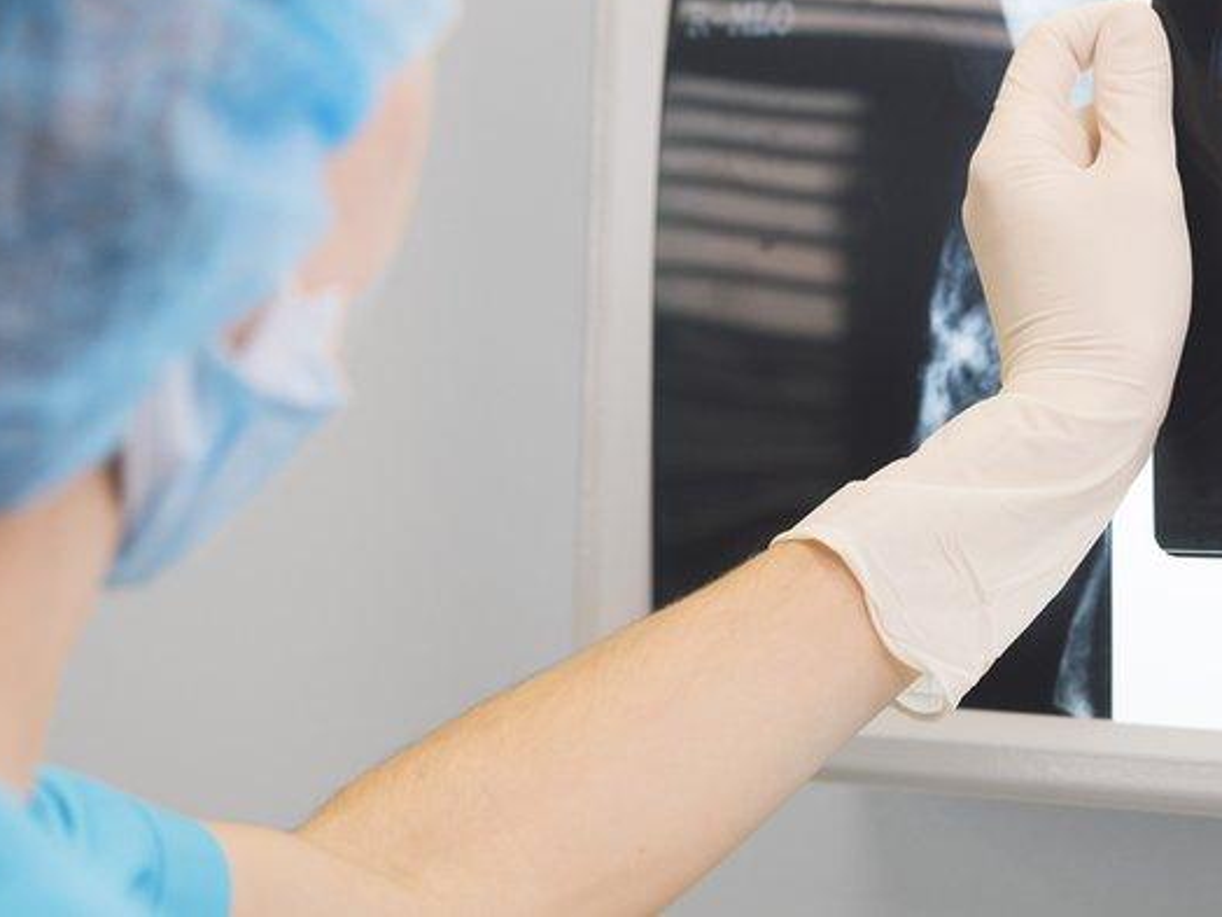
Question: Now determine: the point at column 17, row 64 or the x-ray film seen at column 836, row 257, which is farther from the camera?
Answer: x-ray film seen at column 836, row 257

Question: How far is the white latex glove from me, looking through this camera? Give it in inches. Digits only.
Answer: 36.1

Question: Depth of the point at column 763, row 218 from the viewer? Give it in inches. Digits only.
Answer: 39.1

